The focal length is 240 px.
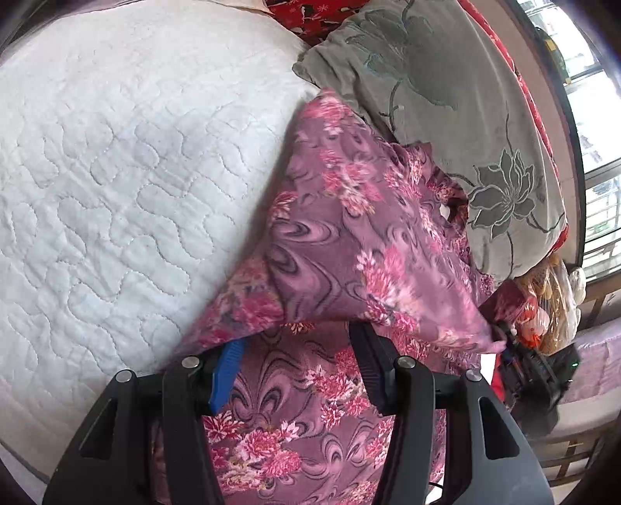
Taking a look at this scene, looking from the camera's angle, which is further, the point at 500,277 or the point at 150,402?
the point at 500,277

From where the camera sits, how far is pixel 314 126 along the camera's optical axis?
0.16m

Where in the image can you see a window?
(598, 116)

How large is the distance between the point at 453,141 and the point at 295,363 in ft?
1.02

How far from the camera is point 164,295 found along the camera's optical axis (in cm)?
9.9

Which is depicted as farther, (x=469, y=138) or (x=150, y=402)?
(x=469, y=138)

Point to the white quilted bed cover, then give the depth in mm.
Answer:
(116, 175), 91 mm

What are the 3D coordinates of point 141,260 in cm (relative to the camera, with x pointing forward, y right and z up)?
(9.4, -7.6, -0.2)

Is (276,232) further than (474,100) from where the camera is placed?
No

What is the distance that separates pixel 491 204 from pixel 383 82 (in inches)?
9.99

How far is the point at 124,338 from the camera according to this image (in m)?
0.08

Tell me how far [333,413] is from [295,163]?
0.519 feet

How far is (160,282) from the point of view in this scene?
0.324 ft

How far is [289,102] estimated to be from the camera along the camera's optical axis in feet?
0.62

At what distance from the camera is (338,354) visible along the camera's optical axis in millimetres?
137

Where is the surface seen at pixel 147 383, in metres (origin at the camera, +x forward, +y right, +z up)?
(0.064, -0.056, -0.046)

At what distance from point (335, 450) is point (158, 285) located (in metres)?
0.15

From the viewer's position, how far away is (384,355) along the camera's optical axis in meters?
0.08

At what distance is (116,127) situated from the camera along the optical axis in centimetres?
9.3
